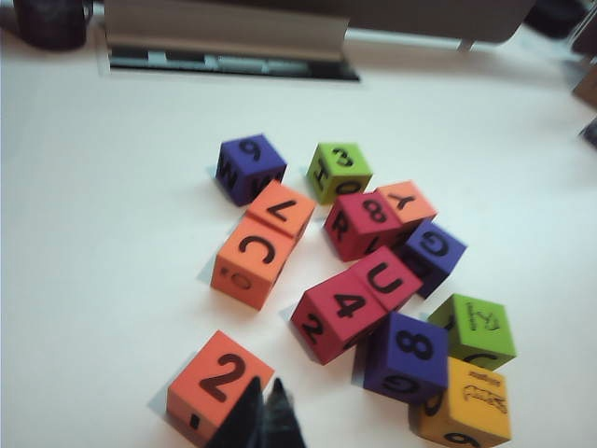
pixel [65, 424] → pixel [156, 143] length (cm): 29.5
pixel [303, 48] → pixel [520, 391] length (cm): 58.5
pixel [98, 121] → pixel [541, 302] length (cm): 53.6
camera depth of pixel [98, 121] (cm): 47.3
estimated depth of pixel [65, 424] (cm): 28.4
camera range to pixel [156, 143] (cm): 47.6
